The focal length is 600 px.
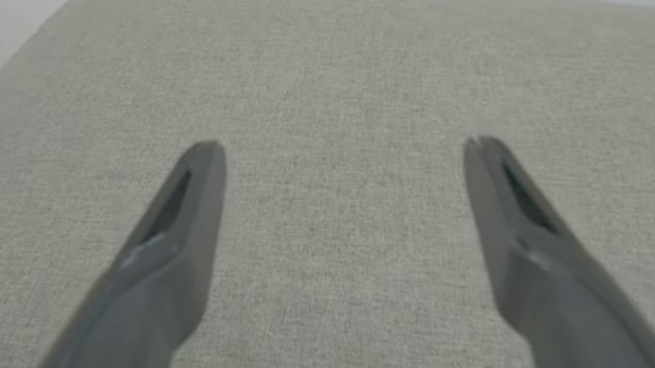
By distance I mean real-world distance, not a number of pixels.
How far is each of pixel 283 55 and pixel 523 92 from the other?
157 millimetres

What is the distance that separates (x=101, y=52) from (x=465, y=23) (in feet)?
0.863

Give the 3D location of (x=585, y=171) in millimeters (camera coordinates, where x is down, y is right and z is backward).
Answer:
(-6, 137, -318)

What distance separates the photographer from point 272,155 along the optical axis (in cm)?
33.1

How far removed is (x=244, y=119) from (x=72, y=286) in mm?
126

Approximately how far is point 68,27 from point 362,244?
30.2 centimetres

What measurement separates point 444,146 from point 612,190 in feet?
0.291

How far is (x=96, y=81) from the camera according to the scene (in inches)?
15.30

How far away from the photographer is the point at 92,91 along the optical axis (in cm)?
38.1

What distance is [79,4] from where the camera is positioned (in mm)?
482

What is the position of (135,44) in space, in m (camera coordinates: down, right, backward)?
(-0.098, -0.138, -0.420)

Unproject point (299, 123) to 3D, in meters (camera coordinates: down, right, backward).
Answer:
(-0.035, -0.017, -0.348)

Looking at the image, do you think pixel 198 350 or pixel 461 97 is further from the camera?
pixel 461 97

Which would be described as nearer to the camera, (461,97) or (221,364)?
(221,364)

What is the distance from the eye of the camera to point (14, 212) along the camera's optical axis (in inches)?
12.33

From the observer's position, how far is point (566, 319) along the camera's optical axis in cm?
7.1

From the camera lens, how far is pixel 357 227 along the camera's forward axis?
0.975ft

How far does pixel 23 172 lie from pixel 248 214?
0.131m

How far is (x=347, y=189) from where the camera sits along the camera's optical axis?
0.313m

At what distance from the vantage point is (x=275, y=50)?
0.402 meters
